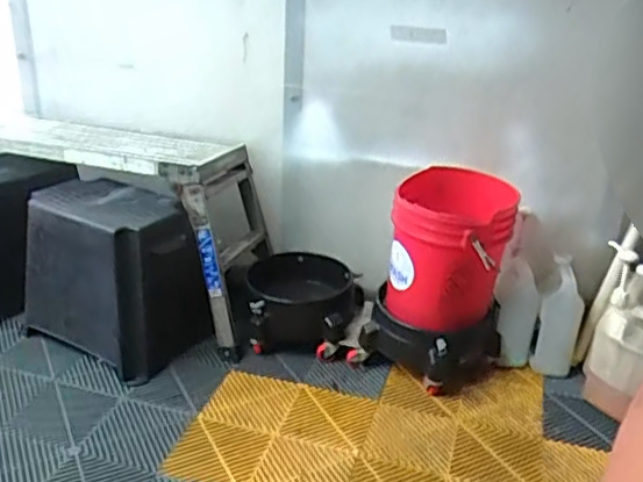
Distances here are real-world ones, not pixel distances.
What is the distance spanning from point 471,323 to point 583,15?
0.820 meters

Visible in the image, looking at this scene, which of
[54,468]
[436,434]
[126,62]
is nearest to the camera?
[54,468]

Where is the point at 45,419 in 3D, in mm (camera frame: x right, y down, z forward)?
(-633, 411, 1556)

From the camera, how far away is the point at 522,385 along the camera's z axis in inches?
69.61

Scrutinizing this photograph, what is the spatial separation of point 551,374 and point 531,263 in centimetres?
30.7

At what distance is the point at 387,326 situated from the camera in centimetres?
167.0

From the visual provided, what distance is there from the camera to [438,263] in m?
1.543

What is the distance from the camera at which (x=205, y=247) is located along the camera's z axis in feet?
5.664

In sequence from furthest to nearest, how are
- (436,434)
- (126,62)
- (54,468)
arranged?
(126,62) > (436,434) > (54,468)

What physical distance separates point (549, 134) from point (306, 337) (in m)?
0.864

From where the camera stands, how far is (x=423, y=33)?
1766mm

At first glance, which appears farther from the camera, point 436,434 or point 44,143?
point 44,143

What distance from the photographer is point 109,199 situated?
1.716 metres

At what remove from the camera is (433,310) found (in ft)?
5.217

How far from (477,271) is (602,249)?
0.472 m

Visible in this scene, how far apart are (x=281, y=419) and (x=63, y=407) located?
1.686ft

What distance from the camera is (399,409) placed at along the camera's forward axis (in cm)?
164.8

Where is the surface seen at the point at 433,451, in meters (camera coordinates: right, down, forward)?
(0.252, 0.476, 1.527)

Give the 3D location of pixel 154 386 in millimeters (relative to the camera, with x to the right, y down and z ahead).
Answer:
(-422, 366, 1705)

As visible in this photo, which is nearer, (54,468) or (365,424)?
(54,468)

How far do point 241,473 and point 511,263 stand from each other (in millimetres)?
869

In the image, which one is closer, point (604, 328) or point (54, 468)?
point (54, 468)

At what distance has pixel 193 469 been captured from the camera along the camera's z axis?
1.460m
